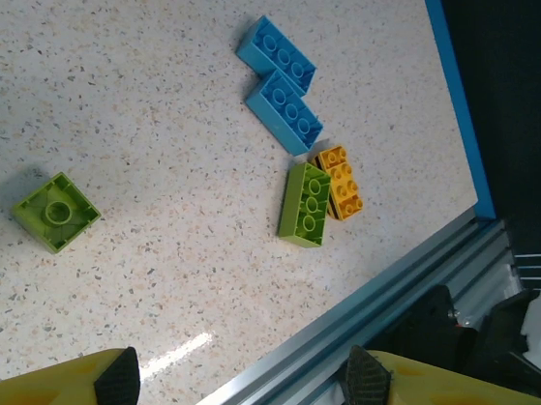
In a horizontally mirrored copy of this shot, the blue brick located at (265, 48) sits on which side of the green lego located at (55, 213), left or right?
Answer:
Left.
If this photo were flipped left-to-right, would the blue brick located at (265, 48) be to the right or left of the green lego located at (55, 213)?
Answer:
Left.
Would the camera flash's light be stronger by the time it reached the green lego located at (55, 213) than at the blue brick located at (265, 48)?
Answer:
Yes.
